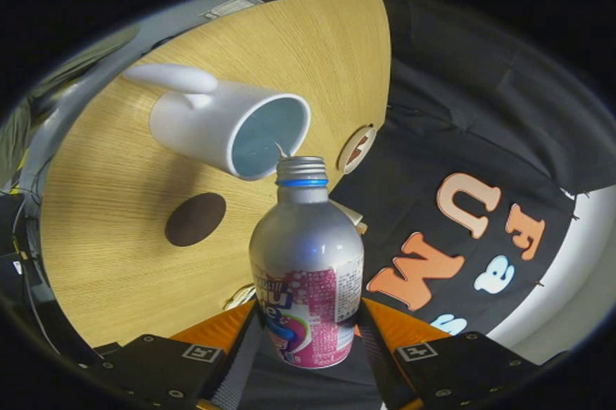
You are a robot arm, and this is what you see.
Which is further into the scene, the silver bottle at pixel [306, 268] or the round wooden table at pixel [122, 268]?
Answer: The round wooden table, by depth.
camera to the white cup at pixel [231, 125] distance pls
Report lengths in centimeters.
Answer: It's 12.3 centimeters away.
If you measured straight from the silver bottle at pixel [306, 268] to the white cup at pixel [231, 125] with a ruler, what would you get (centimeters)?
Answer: It's about 10.4 centimeters.
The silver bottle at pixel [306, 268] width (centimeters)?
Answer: Somewhere near 6.2 centimeters.
